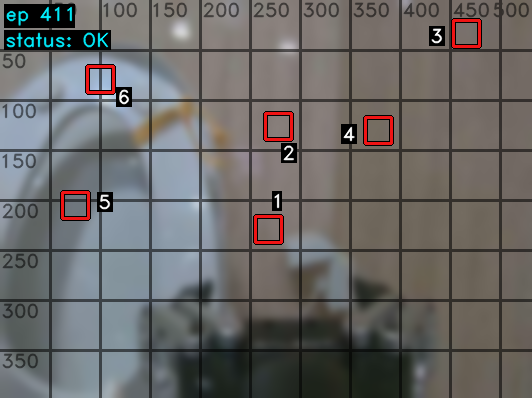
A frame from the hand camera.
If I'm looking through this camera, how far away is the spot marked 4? Its depth is about 64.0 cm.
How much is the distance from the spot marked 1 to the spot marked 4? They're about 32.5 cm apart.
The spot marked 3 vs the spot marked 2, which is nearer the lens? It looks like the spot marked 3 is nearer.
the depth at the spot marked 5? The camera is 45.6 cm from the spot marked 5.
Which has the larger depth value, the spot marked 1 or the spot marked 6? The spot marked 1 is deeper.
